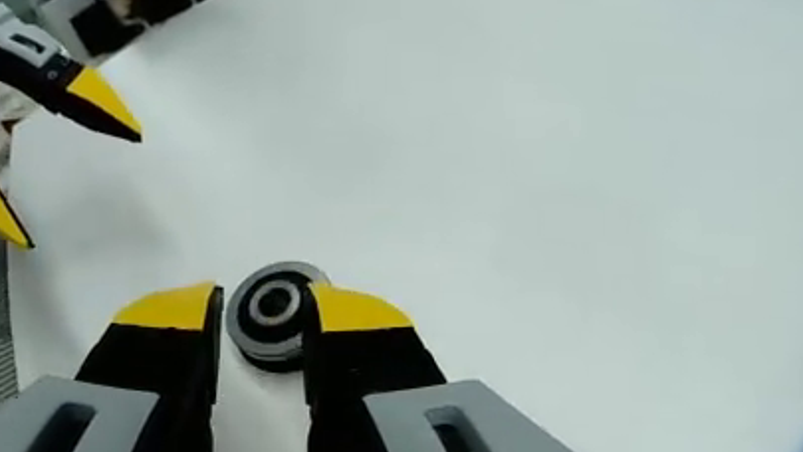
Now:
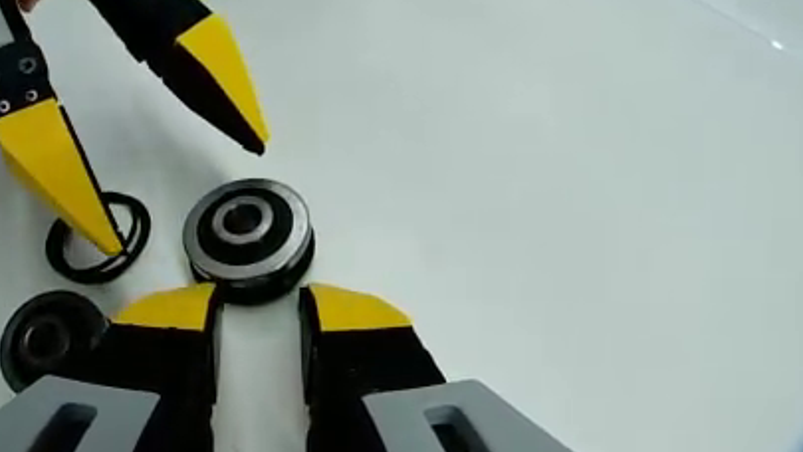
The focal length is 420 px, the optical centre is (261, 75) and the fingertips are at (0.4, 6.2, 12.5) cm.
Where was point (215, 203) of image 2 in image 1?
[249, 290]
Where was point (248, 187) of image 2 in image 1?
[276, 271]
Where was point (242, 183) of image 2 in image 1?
[271, 268]
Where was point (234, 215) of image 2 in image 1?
[267, 299]
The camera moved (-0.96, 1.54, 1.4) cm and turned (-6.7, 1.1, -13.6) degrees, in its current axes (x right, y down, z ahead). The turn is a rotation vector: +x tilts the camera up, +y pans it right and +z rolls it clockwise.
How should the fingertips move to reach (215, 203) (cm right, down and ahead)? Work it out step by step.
In image 1: (249, 290)
Lens distortion: too large to triangulate
Depth ≈ 13.8 cm
Right of the camera = (x − centre x) × depth / focal length = (215 − 261) × 13.8 / 420 = -1.5 cm
Down from the camera = (y − centre y) × depth / focal length = (203 − 75) × 13.8 / 420 = 4.2 cm
From the fingertips = (right, down, depth) − fingertips = (-1.5, 4.2, 13.8) − (0.4, 6.2, 12.5) = (-1.9, -2.0, 1.3) cm
Between the fingers? no
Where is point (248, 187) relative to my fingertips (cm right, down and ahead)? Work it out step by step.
In image 1: (276, 271)
Lens distortion: too large to triangulate
Depth ≈ 14.1 cm
Right of the camera = (x − centre x) × depth / focal length = (248 − 261) × 14.1 / 420 = -0.4 cm
Down from the camera = (y − centre y) × depth / focal length = (187 − 75) × 14.1 / 420 = 3.8 cm
From the fingertips = (right, down, depth) − fingertips = (-0.4, 3.8, 14.1) − (0.4, 6.2, 12.5) = (-0.8, -2.4, 1.6) cm
Between the fingers? no
